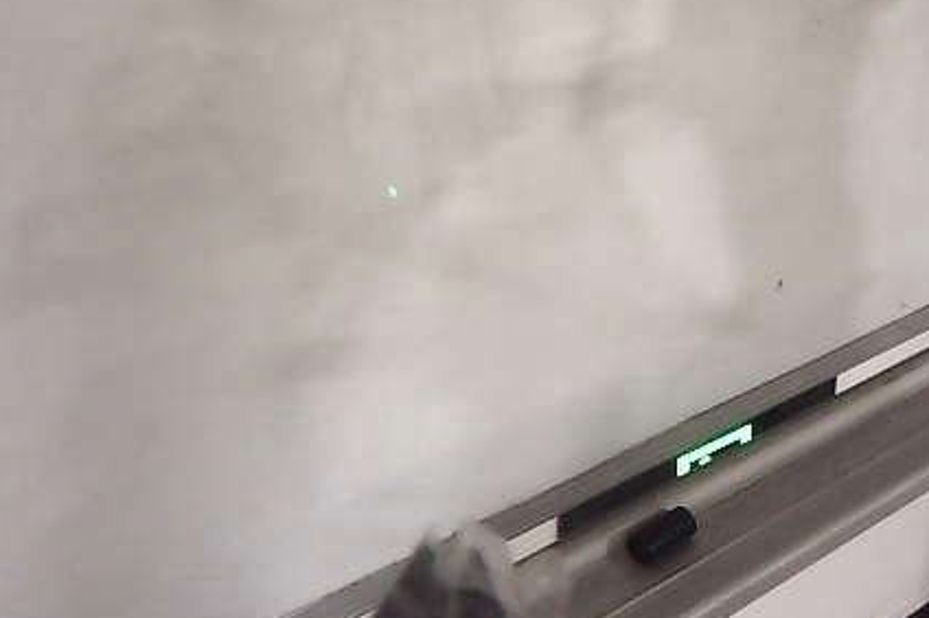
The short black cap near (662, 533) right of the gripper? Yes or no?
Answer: yes
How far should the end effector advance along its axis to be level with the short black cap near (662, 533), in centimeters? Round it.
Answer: 26 centimeters or so.
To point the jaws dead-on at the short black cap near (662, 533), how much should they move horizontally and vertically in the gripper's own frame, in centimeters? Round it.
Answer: You'd move 7 centimeters to the right and 29 centimeters down.
